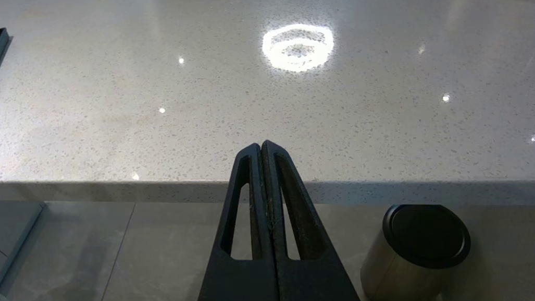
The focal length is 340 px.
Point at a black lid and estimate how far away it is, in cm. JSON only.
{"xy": [426, 234], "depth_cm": 82.7}
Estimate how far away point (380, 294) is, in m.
0.96
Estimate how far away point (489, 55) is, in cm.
42.7
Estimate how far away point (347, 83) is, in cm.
42.1
